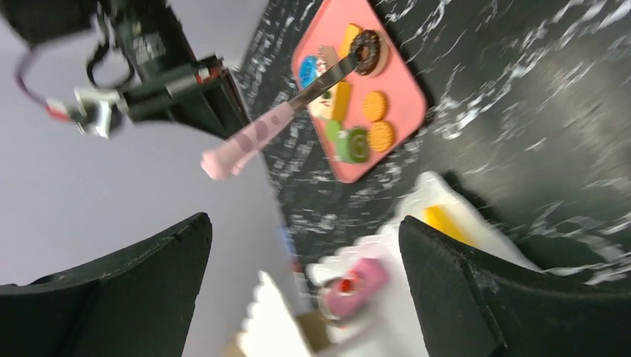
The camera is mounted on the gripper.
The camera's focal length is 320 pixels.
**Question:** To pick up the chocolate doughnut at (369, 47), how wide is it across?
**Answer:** 6.0 centimetres

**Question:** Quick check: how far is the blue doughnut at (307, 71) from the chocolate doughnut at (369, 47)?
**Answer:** 16.1 centimetres

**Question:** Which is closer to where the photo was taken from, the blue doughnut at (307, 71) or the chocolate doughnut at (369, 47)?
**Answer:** The chocolate doughnut

